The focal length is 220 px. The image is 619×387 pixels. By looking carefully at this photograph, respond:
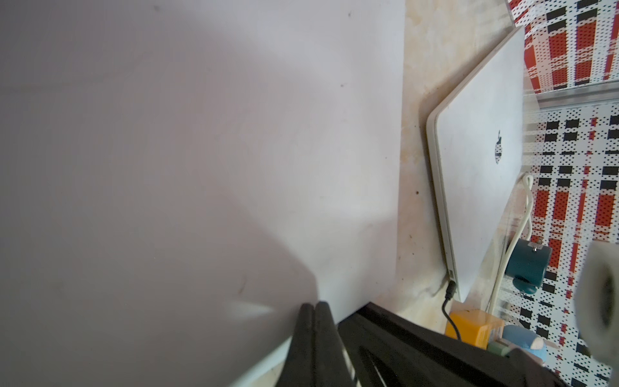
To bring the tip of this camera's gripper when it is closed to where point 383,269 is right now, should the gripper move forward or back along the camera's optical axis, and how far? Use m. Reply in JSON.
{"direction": "forward", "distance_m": 0.040}

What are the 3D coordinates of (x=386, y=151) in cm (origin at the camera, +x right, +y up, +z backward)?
(4.2, 2.1, -12.0)

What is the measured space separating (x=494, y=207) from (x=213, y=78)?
13.73 inches

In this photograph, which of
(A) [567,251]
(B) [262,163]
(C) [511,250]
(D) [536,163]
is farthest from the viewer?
(D) [536,163]

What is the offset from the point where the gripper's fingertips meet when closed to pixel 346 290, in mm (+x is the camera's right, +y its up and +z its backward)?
(18, 2, -19)

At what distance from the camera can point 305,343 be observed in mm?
71

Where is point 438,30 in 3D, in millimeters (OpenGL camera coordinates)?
(102, 121, -174)

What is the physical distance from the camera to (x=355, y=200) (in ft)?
0.35

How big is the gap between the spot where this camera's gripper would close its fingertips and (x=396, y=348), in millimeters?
49

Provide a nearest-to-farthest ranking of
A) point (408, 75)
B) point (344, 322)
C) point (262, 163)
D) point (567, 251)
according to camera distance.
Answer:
1. point (262, 163)
2. point (344, 322)
3. point (408, 75)
4. point (567, 251)

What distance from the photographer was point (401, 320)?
124 millimetres

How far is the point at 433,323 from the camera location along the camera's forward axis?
0.23 m

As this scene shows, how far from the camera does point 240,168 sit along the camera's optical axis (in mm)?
70

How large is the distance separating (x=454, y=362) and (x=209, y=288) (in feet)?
0.40

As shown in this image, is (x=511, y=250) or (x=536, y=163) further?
(x=536, y=163)

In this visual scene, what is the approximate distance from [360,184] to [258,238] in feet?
0.19

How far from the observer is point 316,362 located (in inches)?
2.55

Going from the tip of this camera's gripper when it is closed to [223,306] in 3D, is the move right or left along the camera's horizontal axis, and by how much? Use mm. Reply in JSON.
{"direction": "left", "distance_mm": 30}

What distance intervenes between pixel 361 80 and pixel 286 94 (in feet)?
0.14

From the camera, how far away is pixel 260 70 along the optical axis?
2.74 inches

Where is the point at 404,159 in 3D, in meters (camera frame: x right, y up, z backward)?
(0.069, 0.022, -0.161)

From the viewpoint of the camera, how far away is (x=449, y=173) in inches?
7.32

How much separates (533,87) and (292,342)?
75.0 cm

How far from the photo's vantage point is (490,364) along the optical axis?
0.347ft

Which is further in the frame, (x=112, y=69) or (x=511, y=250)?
(x=511, y=250)

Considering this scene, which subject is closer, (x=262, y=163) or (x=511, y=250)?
(x=262, y=163)

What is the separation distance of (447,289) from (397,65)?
0.729 feet
